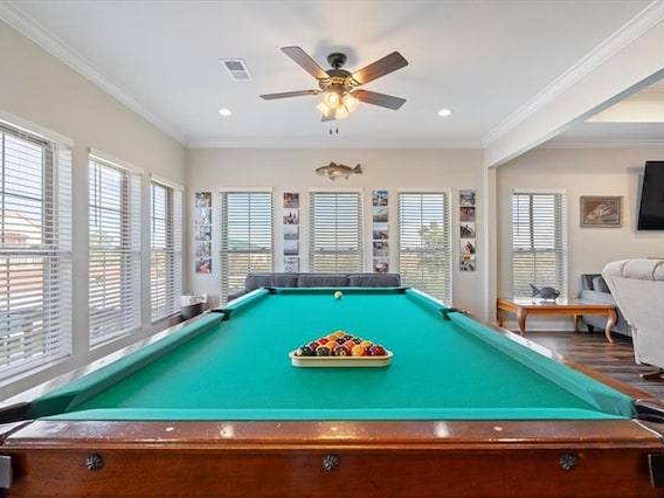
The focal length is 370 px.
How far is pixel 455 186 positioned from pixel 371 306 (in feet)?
11.7

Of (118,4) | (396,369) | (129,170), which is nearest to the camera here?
(396,369)

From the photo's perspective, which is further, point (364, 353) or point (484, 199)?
point (484, 199)

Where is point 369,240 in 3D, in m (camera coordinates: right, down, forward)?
(0.57, -0.13, 5.47)

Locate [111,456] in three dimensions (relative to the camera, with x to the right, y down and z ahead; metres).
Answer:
(-0.43, 0.40, 0.71)

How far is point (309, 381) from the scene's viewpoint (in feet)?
3.54

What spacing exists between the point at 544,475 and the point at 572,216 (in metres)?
5.80

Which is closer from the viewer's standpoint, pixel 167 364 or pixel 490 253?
pixel 167 364

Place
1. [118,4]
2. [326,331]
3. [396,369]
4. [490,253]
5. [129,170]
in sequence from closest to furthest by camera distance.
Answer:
1. [396,369]
2. [326,331]
3. [118,4]
4. [129,170]
5. [490,253]

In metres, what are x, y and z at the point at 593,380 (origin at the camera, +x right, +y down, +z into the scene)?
(0.70, 0.35, 0.98)

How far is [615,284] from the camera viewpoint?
10.9 feet

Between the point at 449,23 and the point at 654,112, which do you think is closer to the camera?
the point at 449,23

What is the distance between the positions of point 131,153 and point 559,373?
428cm

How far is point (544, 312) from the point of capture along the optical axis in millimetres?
4684

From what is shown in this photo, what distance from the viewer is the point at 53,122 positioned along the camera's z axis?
2823 millimetres

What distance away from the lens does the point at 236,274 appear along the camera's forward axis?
5.48 meters

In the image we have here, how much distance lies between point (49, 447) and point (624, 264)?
3939mm

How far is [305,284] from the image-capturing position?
4.55 metres

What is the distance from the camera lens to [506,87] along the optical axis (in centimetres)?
360

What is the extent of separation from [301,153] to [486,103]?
2.62 meters

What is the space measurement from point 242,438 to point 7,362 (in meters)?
2.64

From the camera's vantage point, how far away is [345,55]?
2959 millimetres

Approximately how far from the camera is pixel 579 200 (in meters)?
5.48
